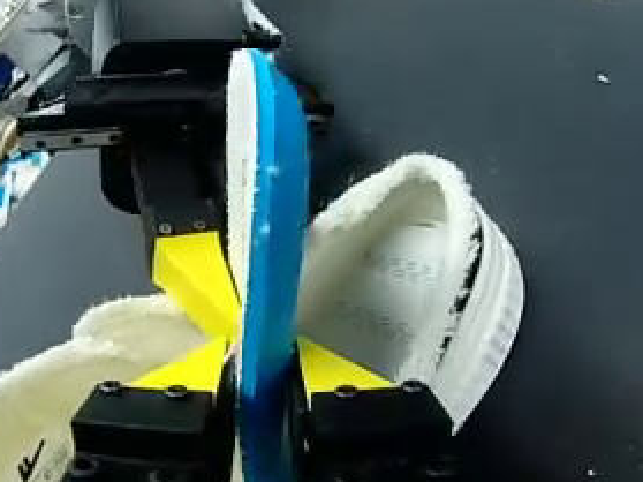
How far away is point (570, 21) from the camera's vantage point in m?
0.210

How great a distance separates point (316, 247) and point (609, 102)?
142 millimetres

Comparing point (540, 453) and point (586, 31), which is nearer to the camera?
point (540, 453)

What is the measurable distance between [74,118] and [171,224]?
0.204 feet

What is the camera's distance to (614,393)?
136 mm

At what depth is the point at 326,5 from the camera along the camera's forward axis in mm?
341

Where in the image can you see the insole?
(266, 204)

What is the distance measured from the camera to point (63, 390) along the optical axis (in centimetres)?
11.1

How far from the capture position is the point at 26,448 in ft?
0.331

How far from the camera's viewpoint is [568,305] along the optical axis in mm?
159

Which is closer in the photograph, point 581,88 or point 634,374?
point 634,374

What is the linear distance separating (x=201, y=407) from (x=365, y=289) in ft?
0.341

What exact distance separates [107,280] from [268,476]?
0.262m

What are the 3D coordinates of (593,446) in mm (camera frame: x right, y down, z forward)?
(90, 70, 132)

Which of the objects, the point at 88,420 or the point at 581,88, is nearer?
the point at 88,420

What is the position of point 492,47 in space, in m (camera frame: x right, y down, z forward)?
(0.093, -0.098, 0.232)

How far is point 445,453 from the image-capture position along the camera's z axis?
0.257 feet

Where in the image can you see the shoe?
(422, 282)

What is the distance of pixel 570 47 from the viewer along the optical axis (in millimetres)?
204
